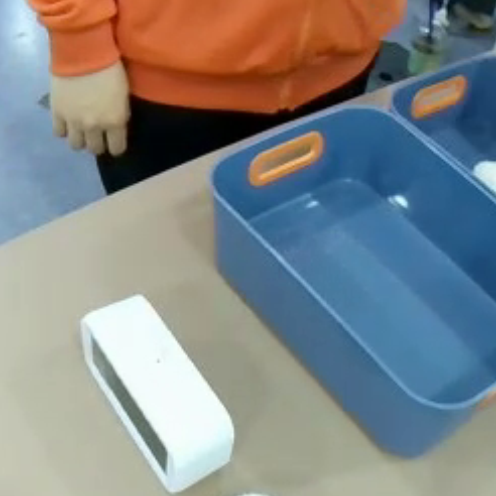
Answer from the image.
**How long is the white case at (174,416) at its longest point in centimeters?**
13.7

